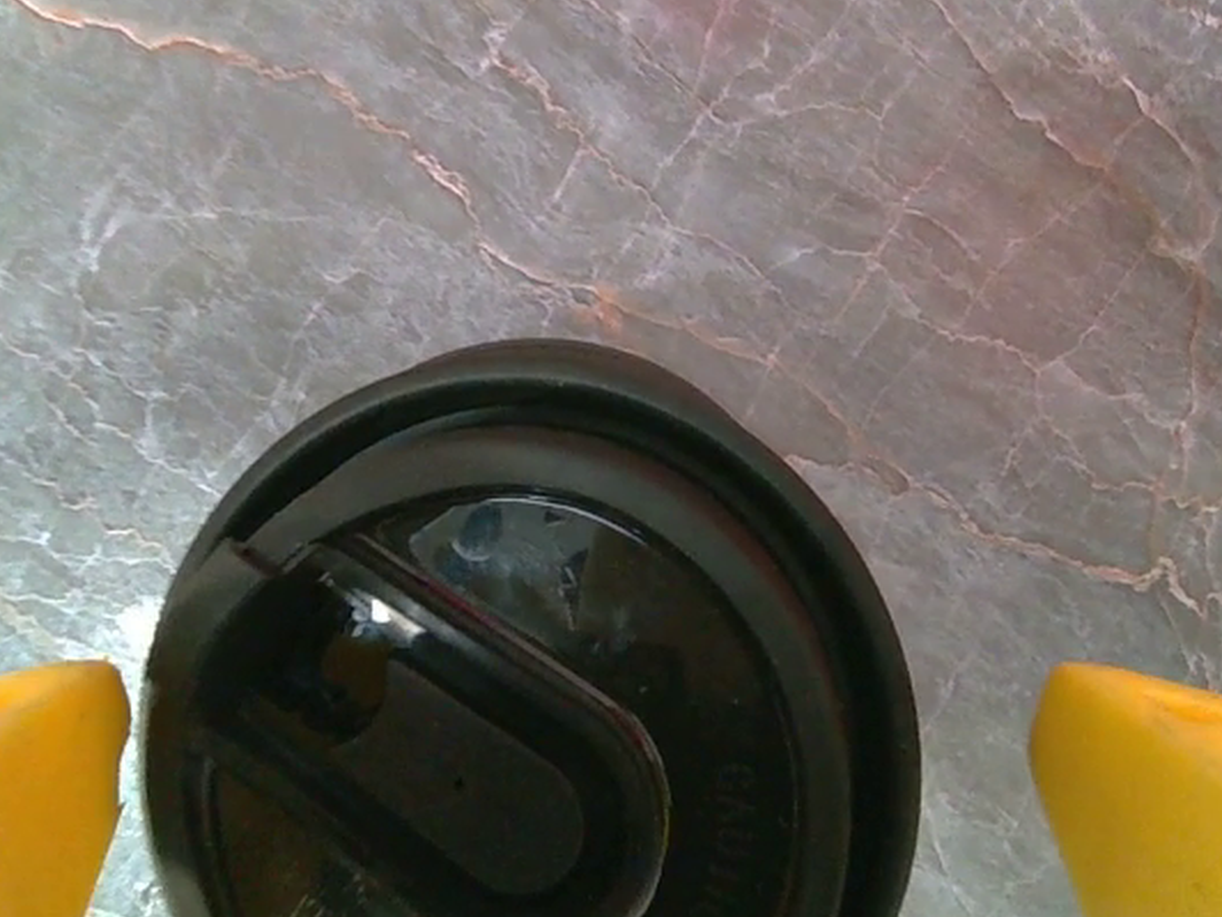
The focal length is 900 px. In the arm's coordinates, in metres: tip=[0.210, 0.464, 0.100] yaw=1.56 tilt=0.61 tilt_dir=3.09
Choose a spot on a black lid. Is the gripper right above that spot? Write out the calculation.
Black lid: pixel (522, 651)
Spot straight below the gripper: (584, 707)
Offset right in the image: about -0.006 m
Offset up in the image: about 0.006 m
Image right, in the arm's axes = (cos(yaw), sin(yaw)) = (cos(1.56), sin(1.56)) = (0.011, 1.000)
Image up, in the arm's axes = (-sin(yaw), cos(yaw)) = (-1.000, 0.011)
Move = offset right * image right + offset up * image up = -0.006 * (0.011, 1.000) + 0.006 * (-1.000, 0.011) = (-0.006, -0.006) m
Target = tip + move = (0.210, 0.464) + (-0.006, -0.006) = (0.204, 0.458) m
Length of the move = sqrt((-0.006)^2 + (-0.006)^2) = 0.008 m
Lined up (within 0.02 m)? 0.008 < 0.02, so yes
